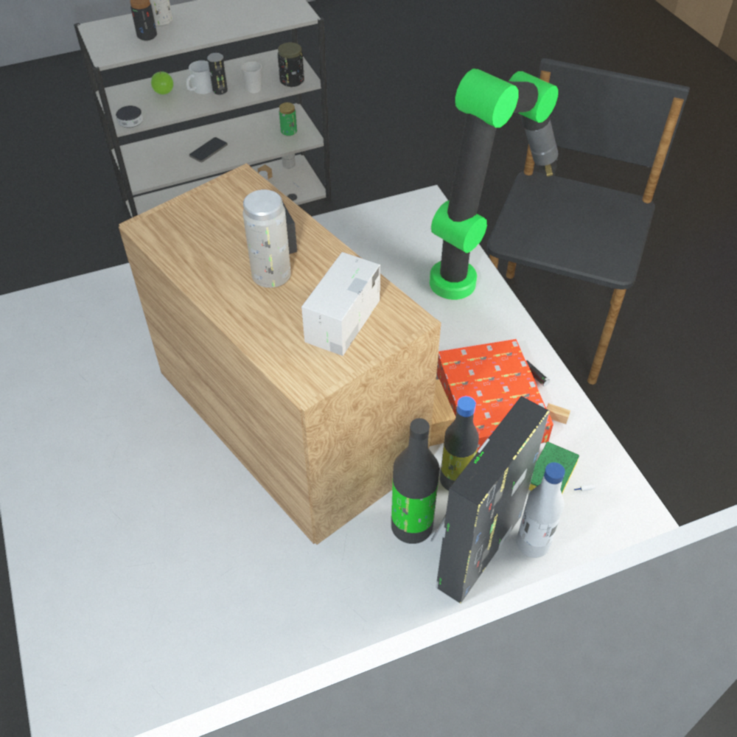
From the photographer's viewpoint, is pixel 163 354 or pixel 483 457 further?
pixel 163 354

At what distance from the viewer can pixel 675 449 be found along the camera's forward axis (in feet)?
8.626

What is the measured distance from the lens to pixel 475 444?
1479 millimetres

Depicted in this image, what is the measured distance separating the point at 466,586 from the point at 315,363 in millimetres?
460

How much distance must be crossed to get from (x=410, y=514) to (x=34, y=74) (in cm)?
341.8

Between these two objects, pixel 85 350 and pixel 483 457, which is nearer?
pixel 483 457

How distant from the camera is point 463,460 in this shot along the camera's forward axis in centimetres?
149.9

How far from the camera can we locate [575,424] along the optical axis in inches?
66.13

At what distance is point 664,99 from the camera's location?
2418mm

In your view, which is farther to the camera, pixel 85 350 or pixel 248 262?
pixel 85 350

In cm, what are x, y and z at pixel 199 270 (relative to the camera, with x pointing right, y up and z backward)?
(-27.5, 16.0, -139.4)

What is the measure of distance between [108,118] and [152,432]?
150.9cm

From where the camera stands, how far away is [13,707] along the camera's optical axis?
2131 millimetres

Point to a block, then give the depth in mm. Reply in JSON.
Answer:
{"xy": [559, 413], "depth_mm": 1664}

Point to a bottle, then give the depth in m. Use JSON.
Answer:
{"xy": [542, 514], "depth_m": 1.387}

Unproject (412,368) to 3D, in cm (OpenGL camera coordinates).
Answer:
(6.9, 0.1, -134.6)

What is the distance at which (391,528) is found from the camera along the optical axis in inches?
60.08

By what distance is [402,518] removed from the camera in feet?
4.771

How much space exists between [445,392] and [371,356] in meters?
0.461
